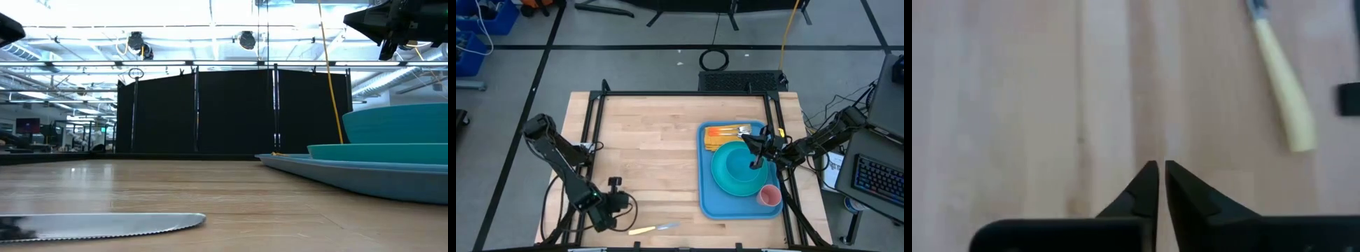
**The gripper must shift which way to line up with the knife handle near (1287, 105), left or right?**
Right.

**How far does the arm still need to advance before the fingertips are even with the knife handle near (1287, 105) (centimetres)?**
~7.9cm.

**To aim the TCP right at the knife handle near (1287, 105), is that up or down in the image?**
Up.

